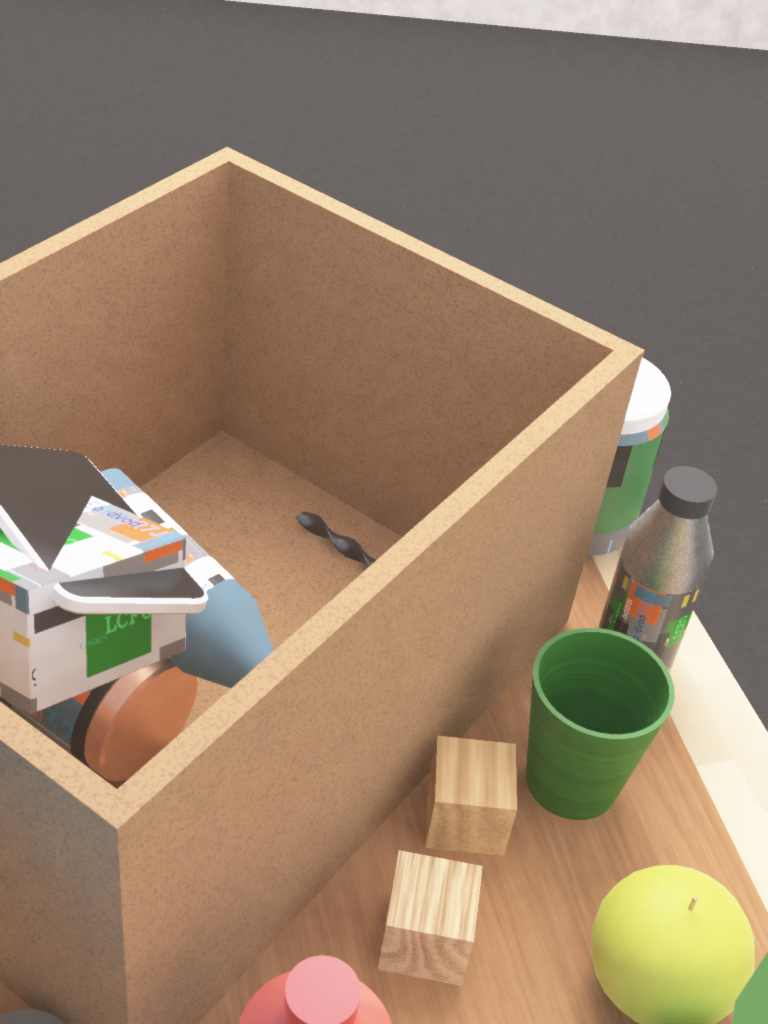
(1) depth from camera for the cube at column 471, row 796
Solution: I'd say 74.1 cm.
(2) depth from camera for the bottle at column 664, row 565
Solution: I'd say 78.6 cm.
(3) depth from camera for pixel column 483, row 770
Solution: I'd say 75.4 cm.
